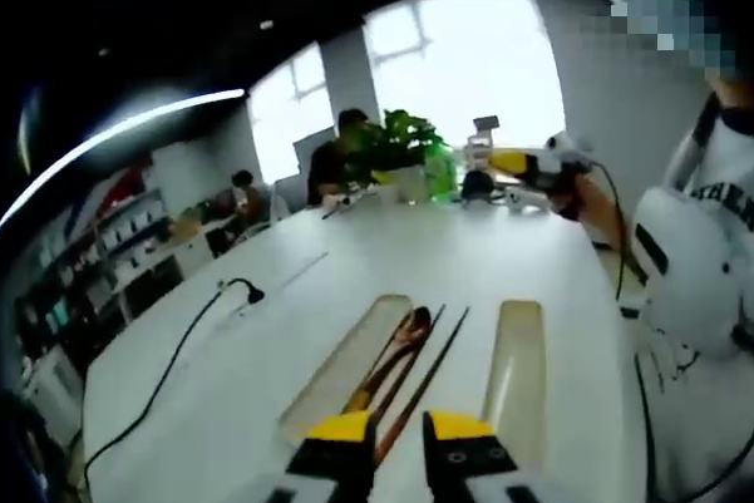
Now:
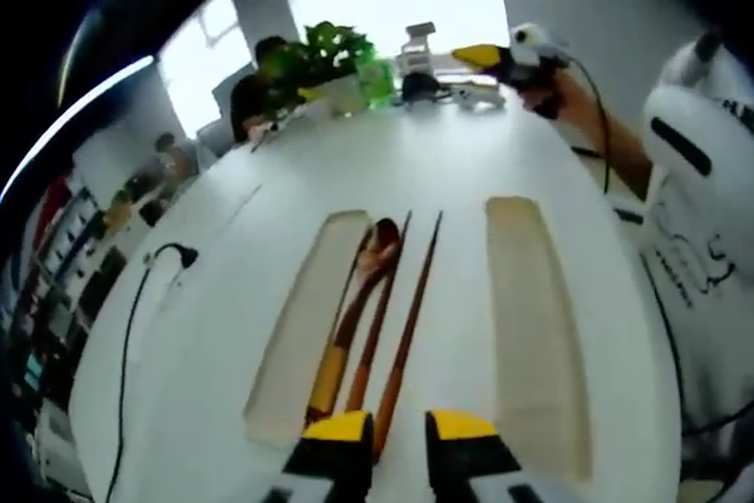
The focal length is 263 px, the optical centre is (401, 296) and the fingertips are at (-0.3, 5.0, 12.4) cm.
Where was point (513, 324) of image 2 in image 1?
[499, 401]
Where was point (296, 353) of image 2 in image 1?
[333, 389]
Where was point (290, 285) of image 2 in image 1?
[339, 340]
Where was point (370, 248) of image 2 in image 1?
[406, 328]
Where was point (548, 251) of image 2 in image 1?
[541, 350]
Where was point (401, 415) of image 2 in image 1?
[400, 446]
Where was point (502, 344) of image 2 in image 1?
[486, 414]
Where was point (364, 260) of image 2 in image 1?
[400, 335]
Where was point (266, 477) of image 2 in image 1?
[270, 477]
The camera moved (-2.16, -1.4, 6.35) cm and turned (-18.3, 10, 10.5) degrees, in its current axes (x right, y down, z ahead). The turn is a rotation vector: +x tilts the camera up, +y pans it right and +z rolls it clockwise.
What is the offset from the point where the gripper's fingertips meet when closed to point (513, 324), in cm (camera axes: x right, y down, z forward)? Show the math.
Match in image 1: (499, 401)
Lens distortion: too large to triangulate
Depth by eye ≈ 17.1 cm
Right of the camera ≈ 7.8 cm
Down from the camera ≈ 1.9 cm
Offset = (right, down, depth) - fingertips = (7.8, 1.9, 17.1) - (-0.3, 5.0, 12.4) = (8.1, -3.1, 4.7) cm
Is that point where the fingertips would close? no
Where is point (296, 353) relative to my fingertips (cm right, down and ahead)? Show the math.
Match in image 1: (333, 389)
Lens distortion: too large to triangulate
Depth by eye ≈ 19.0 cm
Right of the camera ≈ -8.2 cm
Down from the camera ≈ 4.4 cm
Offset = (right, down, depth) - fingertips = (-8.2, 4.4, 19.0) - (-0.3, 5.0, 12.4) = (-7.9, -0.6, 6.6) cm
Is that point where the fingertips would close? no
